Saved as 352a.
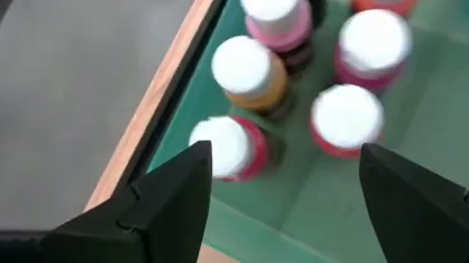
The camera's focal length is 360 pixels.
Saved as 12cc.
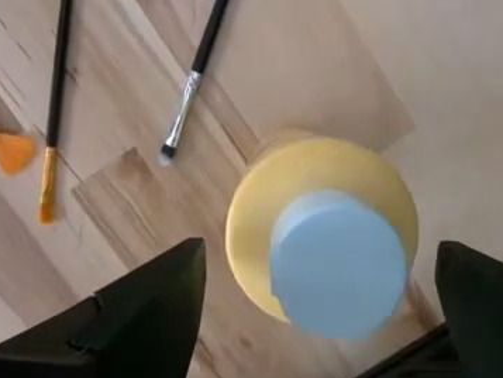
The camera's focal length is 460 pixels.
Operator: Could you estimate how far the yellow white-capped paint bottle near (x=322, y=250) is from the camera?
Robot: ~89 millimetres
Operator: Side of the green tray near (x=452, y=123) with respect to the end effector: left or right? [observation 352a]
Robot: right
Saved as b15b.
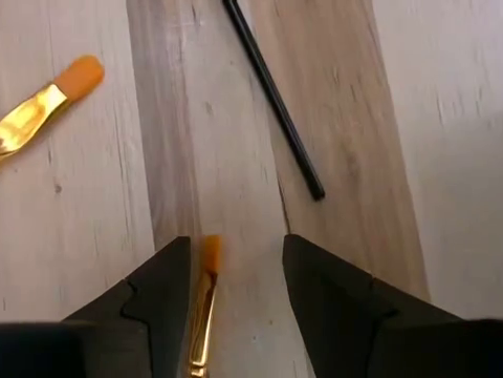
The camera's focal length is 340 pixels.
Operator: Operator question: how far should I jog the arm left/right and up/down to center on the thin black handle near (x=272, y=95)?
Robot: right 11 millimetres, up 45 millimetres
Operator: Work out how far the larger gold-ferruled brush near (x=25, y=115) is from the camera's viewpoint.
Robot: ~115 millimetres
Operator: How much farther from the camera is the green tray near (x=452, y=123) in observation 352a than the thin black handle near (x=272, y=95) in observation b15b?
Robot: 115 millimetres
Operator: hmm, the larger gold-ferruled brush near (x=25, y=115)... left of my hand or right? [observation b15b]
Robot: left
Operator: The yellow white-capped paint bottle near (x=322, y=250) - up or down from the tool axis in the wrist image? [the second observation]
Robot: up
